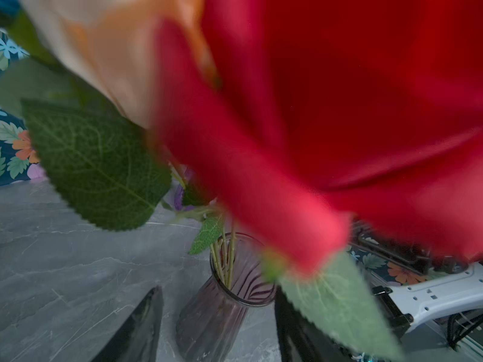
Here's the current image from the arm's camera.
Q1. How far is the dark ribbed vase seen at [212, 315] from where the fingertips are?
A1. The dark ribbed vase seen at [212, 315] is 9.3 inches away.

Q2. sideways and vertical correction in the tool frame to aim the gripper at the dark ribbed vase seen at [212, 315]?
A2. In gripper coordinates, pointing the fingers straight at the dark ribbed vase seen at [212, 315] calls for a shift of 0.5 inches left and 8.1 inches down.

